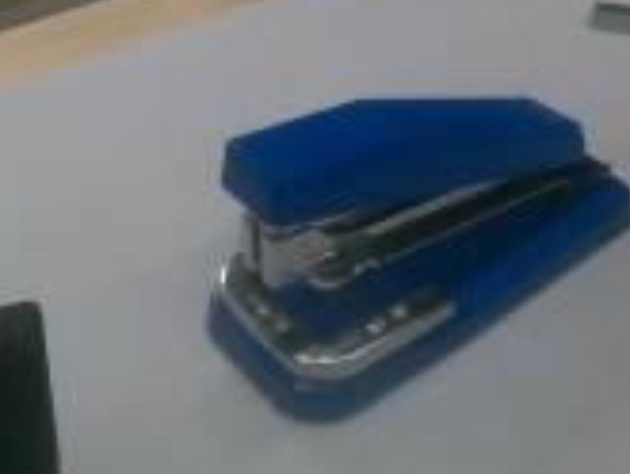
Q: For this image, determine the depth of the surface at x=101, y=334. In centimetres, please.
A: 23.3
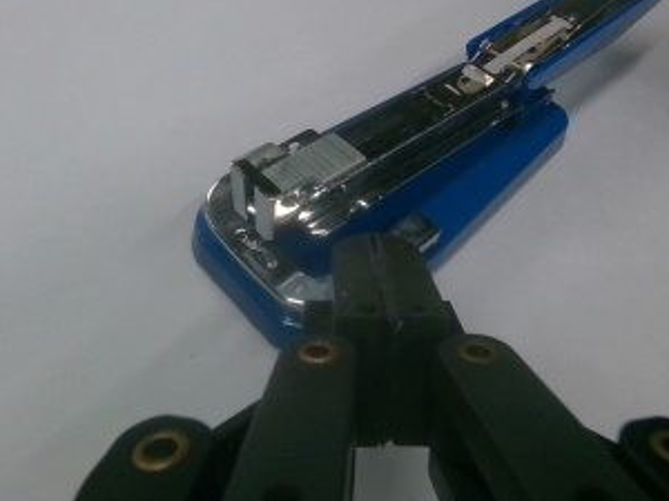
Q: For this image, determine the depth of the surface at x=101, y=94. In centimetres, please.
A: 17.3
